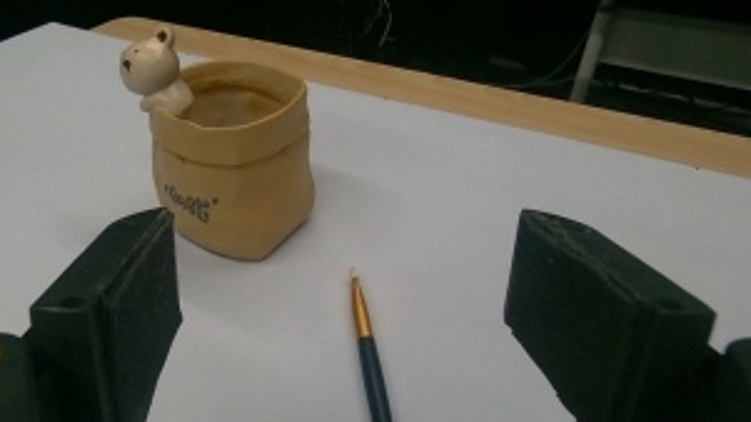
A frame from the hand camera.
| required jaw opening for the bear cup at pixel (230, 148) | 0.076 m. |
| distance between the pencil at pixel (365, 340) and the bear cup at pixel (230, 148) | 0.099 m. |
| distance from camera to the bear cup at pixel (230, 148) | 0.232 m. |
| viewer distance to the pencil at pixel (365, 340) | 0.226 m. |
